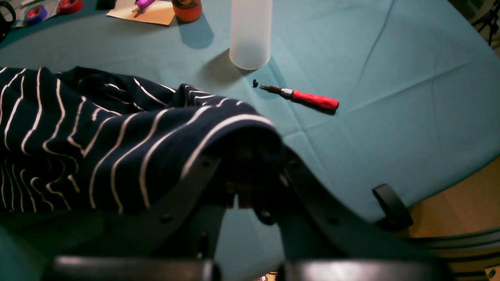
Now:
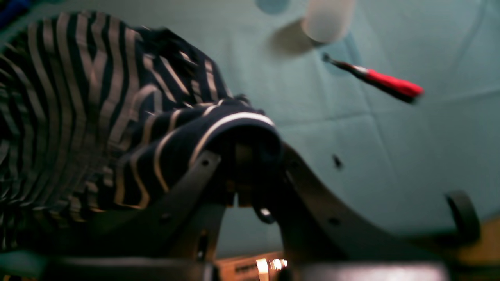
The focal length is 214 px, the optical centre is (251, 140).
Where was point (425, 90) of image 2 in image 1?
[341, 103]
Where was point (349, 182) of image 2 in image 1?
hidden
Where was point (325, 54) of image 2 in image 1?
[254, 81]
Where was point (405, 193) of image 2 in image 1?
[342, 196]
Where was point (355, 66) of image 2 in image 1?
[282, 89]
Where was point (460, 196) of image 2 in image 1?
[384, 188]
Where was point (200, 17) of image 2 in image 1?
[125, 57]
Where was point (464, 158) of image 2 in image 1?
[381, 155]
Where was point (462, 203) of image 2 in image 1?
[387, 195]
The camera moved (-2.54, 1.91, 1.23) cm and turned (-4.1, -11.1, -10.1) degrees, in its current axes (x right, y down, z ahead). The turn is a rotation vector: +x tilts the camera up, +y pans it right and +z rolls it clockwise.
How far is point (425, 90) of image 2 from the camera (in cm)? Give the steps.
In image 1: (341, 103)
Lens distortion: small
Without the rotation = (341, 103) rotated by (4.1, 11.1, 10.1) degrees = (404, 104)
Disparity in x = 404 - 425 = -21 px
Pixels from centre = 404 - 251 = 153 px
Depth = (focal length * move right - pixels from centre * move ahead) / disparity = (214 * (-2.54) - 153 * 1.23) / (-21) = (-543.56 - 188.19) / (-21) = -731.75 / (-21) = 34.8 cm
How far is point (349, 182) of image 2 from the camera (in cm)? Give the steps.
In image 1: hidden, so can't triangulate
Estimated depth: about 30.0 cm
